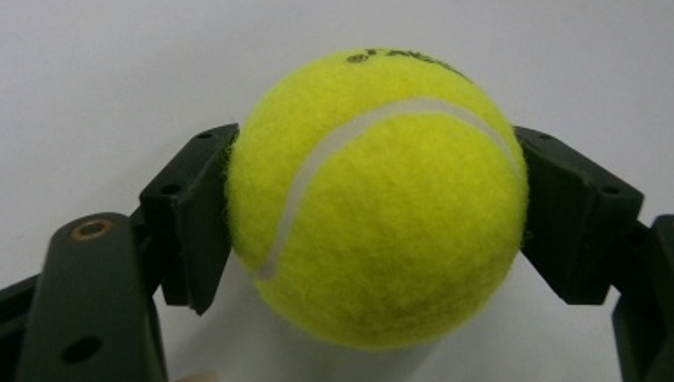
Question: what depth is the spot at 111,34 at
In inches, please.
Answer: 5.2 in.

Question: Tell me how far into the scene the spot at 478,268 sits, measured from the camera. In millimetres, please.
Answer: 71 mm.

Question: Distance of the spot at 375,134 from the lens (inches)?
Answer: 2.6 in.

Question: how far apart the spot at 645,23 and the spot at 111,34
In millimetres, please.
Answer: 220 mm.

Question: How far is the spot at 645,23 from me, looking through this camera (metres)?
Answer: 0.165 m.

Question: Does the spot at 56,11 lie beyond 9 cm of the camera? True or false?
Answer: True.

